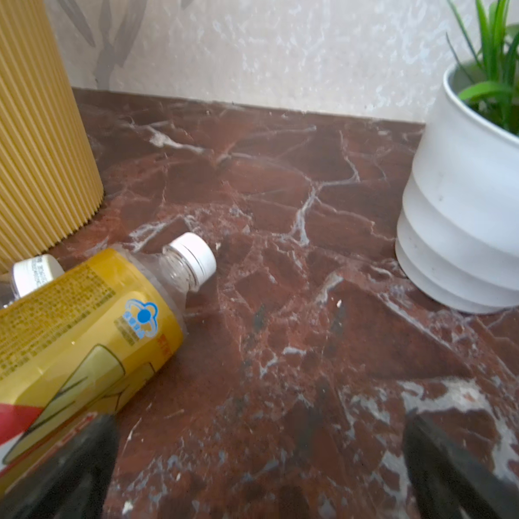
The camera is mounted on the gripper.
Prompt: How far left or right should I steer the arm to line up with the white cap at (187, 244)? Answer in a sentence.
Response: My estimate is 39 millimeters left.

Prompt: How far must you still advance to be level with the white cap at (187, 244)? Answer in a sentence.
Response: That'd be 99 millimeters.

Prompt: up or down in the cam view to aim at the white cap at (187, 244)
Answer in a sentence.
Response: Nudge it up.

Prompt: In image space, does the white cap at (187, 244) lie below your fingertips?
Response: No.

